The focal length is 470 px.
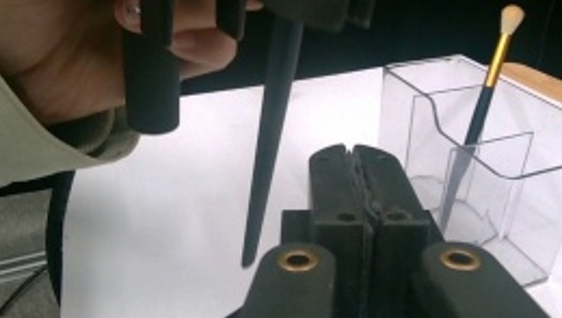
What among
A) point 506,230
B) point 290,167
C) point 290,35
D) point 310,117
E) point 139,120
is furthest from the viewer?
point 310,117

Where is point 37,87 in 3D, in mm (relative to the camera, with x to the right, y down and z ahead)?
(-114, -34, 226)

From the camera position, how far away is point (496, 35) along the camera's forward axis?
143.9 centimetres

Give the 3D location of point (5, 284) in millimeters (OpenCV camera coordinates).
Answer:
(-707, 323, 1249)

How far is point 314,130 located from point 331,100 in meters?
0.075

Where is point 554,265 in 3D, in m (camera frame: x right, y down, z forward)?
(0.175, 0.068, 0.289)

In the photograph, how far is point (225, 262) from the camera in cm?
30.1

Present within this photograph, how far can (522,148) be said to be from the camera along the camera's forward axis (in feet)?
0.891

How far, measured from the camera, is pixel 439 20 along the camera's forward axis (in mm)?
1348

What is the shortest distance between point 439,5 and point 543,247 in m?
1.212

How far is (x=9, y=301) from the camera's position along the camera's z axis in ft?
3.852

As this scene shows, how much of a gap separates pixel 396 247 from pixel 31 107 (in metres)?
0.212

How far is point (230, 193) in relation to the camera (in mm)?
366

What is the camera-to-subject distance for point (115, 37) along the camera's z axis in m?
0.223

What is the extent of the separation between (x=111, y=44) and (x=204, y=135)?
0.227 m

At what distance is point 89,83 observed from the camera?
22.9 cm

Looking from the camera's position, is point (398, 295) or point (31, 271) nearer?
point (398, 295)

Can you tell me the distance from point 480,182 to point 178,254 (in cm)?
19.1

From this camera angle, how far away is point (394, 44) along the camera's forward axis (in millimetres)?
1320

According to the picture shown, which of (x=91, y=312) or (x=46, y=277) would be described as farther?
(x=46, y=277)

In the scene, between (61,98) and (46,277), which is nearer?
(61,98)

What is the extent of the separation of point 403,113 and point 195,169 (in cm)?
18.4

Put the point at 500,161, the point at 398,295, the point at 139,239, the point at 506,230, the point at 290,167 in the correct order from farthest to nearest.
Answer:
the point at 290,167 > the point at 139,239 > the point at 500,161 > the point at 506,230 > the point at 398,295
